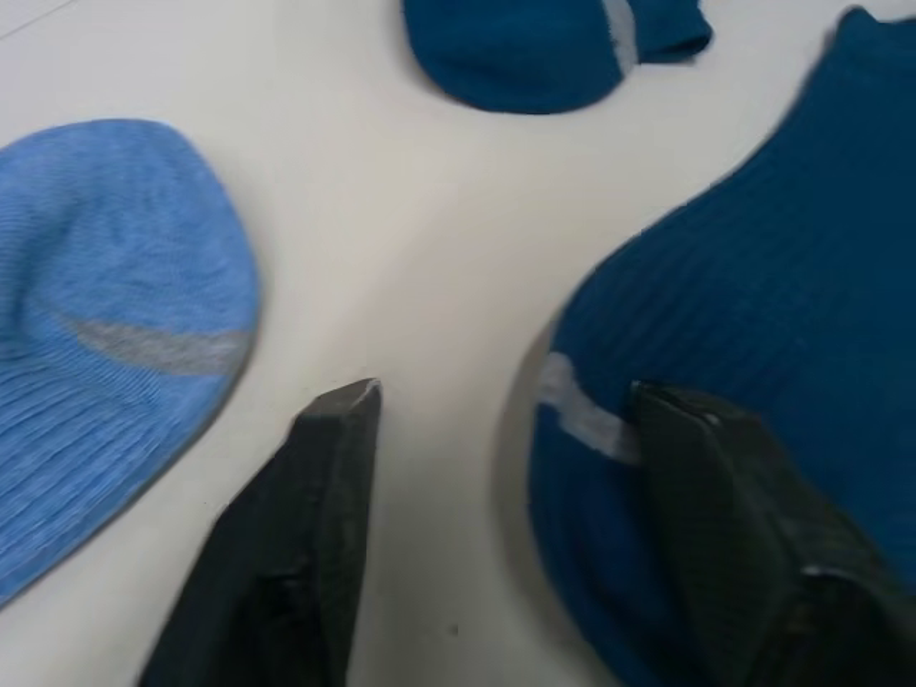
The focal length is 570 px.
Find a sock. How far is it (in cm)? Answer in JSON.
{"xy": [507, 56], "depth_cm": 14.1}
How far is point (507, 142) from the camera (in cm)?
14.0
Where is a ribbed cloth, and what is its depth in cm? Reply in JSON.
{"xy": [767, 296], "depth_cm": 9.7}
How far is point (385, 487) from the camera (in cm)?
9.5
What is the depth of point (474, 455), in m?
0.099
